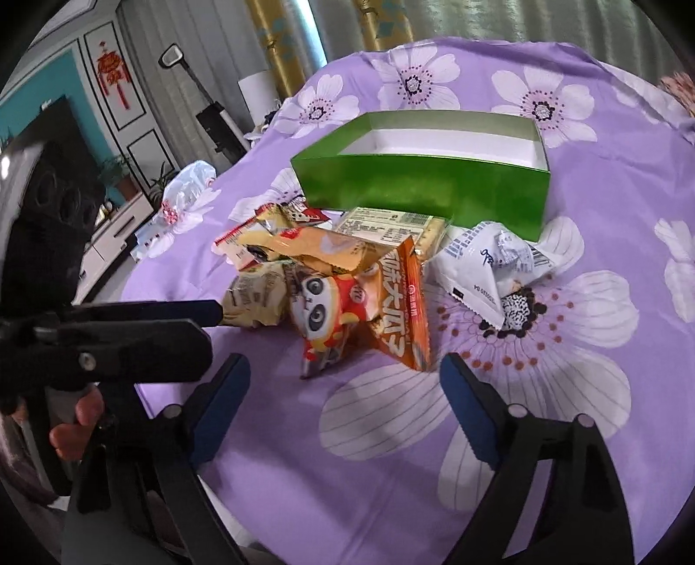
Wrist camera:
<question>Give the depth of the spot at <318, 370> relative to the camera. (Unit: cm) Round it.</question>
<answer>16 centimetres.</answer>
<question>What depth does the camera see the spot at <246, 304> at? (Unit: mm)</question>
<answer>193 millimetres.</answer>
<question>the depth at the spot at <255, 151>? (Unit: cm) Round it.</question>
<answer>58 centimetres.</answer>
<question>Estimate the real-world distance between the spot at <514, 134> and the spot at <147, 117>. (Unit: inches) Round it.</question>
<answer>103 inches.</answer>
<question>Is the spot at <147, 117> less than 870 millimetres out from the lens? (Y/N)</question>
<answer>N.</answer>
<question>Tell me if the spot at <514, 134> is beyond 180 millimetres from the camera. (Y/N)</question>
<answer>Y.</answer>
